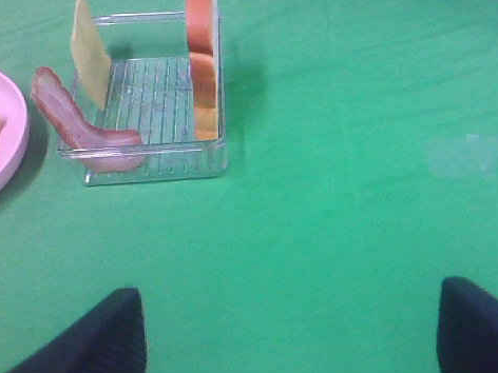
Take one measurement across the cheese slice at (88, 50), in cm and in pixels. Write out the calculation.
True size ≈ 8.8 cm
Endpoints: (74, 8), (105, 99)
Apparent size = √((105 − 74)² + (99 − 8)²) = 96 px
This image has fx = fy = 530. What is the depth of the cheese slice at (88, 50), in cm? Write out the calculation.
Depth = focal length × true size / apparent size = 530 × 8.8 / 96 = 48.6 cm
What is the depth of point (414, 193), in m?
0.452
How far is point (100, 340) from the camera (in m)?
0.093
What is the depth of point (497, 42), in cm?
59.0
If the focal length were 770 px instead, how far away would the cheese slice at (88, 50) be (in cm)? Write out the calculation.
Depth = focal length × true size / apparent size = 770 × 8.8 / 96 = 70.6 cm
